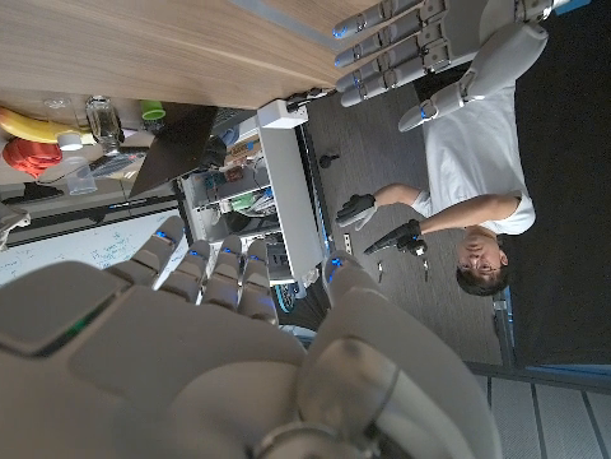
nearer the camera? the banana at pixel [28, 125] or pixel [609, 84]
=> The banana at pixel [28, 125], it seems.
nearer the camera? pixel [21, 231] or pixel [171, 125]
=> Pixel [171, 125], it seems.
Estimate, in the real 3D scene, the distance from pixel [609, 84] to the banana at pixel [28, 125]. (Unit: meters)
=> I get 1.90 m.
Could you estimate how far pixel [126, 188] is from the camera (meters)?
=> It's roughly 1.75 m from the lens.
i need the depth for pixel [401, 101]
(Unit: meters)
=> Close to 1.57 m.
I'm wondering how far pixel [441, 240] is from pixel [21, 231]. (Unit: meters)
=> They're about 2.27 m apart.
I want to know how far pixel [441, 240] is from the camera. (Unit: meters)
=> I'd estimate 1.72 m.
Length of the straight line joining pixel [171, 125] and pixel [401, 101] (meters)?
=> I get 1.25 m.
